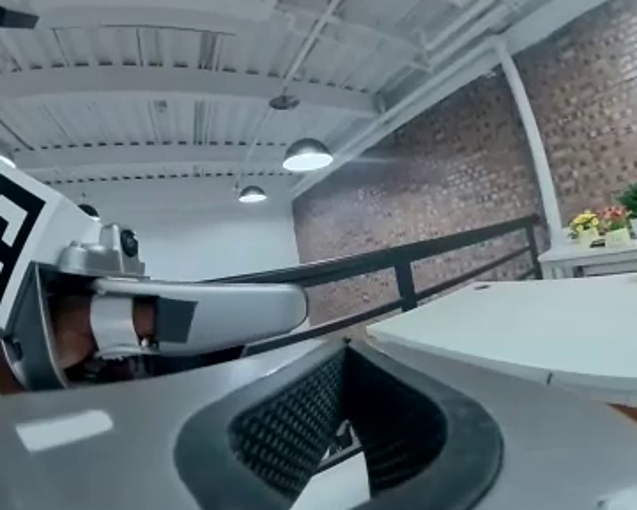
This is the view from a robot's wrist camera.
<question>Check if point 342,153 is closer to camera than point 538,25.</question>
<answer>no</answer>
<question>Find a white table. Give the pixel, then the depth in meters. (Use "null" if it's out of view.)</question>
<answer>563,330, 0.4 metres</answer>
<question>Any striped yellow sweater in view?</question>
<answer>no</answer>
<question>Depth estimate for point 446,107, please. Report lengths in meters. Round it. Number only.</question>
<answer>2.2</answer>
